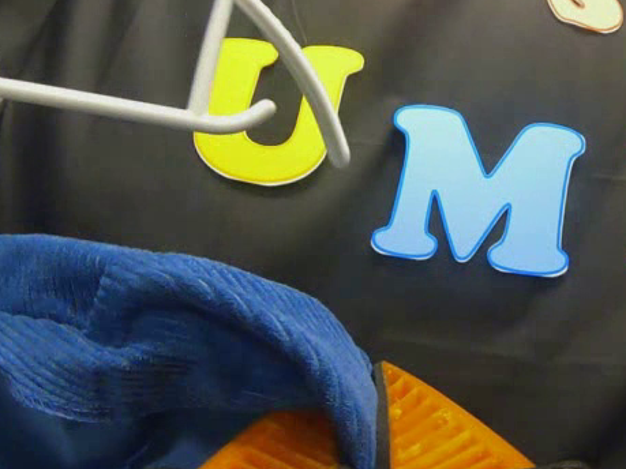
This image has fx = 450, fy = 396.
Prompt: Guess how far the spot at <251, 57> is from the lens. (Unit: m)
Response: Its depth is about 0.758 m.

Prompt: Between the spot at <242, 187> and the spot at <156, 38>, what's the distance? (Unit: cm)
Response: My estimate is 41.9 cm.

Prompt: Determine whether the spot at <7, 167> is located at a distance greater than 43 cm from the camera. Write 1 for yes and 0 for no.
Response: 1

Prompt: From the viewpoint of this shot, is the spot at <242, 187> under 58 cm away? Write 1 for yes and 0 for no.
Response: 0

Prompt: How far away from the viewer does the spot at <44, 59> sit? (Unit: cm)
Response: The depth is 82.6 cm.

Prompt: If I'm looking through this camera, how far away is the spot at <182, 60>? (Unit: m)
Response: Maybe 0.790 m.

